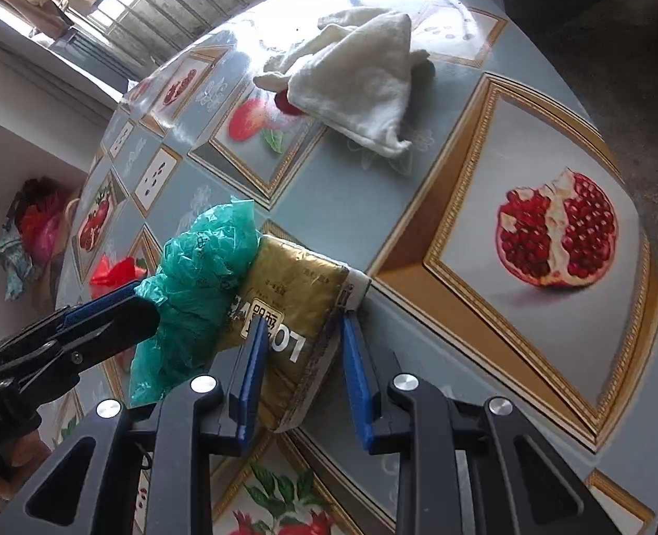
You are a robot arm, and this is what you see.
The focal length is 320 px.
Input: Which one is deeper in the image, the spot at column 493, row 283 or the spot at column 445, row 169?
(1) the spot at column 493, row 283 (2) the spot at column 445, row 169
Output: 2
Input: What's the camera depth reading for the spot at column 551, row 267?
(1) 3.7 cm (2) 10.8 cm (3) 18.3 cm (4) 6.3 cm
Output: 2
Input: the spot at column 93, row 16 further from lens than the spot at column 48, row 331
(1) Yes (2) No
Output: 1
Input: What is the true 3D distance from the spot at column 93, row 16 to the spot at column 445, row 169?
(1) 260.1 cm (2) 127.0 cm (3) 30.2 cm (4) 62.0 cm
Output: 1
